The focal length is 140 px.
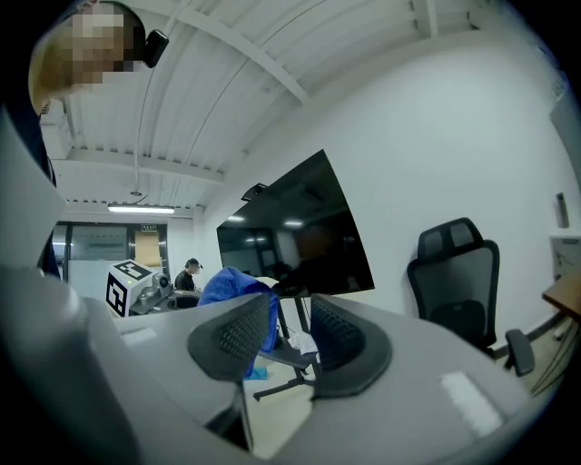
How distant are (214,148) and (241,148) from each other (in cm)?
37.4

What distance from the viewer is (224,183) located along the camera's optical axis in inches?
84.58

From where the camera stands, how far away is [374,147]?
0.803m

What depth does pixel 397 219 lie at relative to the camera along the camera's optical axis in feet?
2.389

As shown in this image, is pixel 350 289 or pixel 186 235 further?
pixel 186 235

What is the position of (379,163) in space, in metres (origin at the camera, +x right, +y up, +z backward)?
(0.598, 0.449, -0.791)

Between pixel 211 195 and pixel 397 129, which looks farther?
pixel 211 195

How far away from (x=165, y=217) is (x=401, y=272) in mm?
3976

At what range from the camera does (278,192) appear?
2.606 feet

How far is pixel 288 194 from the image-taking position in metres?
0.751

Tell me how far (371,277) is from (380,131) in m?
0.984

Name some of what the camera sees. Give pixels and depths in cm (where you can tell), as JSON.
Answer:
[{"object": "blue cloth", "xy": [232, 284], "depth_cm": 18.0}, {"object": "dark TV screen", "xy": [296, 226], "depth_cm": 71.9}, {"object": "black office chair", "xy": [457, 278]}]

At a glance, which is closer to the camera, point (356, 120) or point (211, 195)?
point (356, 120)

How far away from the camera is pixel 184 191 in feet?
7.285

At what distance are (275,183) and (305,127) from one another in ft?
2.725

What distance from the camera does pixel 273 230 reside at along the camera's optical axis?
81.7cm

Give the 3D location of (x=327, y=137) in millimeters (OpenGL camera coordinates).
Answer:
(304, 787, -1038)

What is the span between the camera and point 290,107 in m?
1.260
